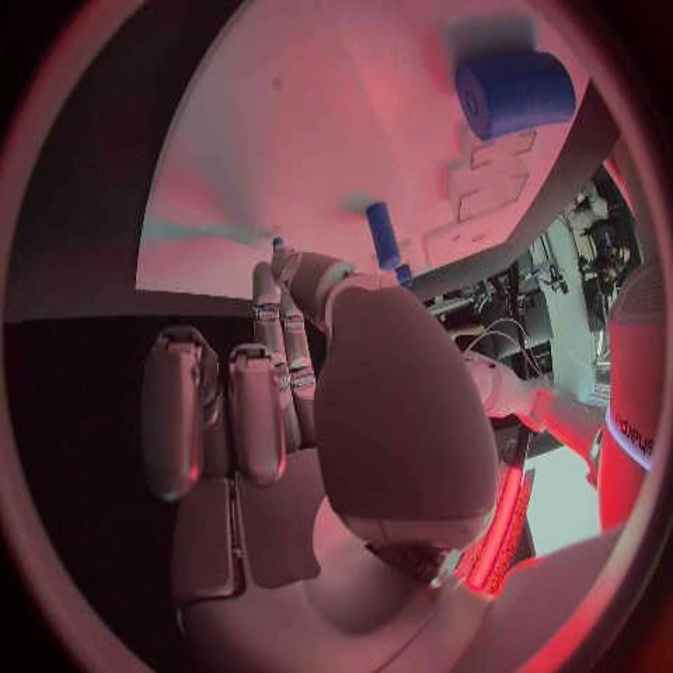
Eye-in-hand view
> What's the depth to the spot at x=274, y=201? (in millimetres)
112
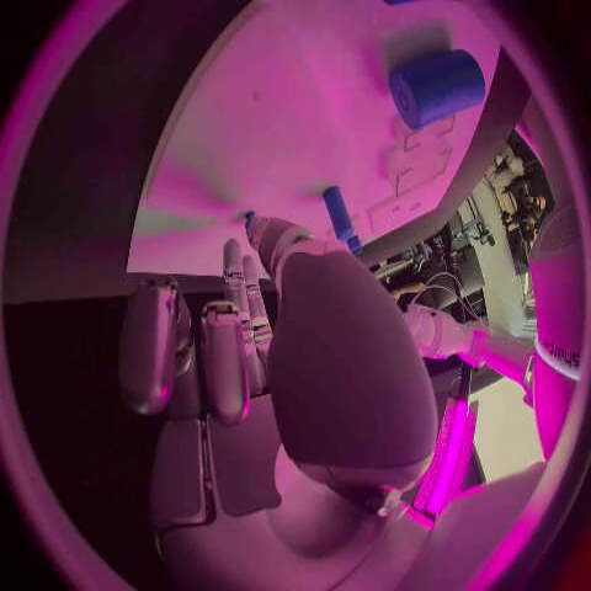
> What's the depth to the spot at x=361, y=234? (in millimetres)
280
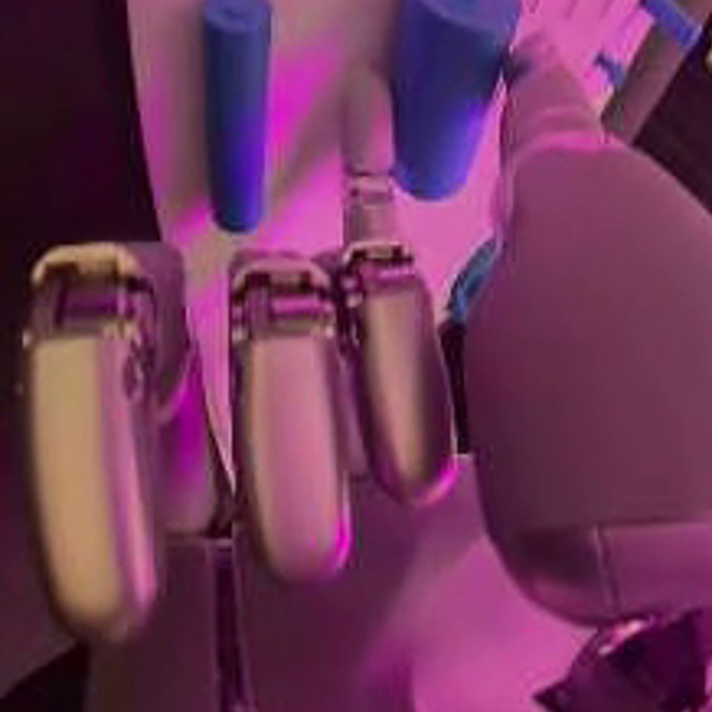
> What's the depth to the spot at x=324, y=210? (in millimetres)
160
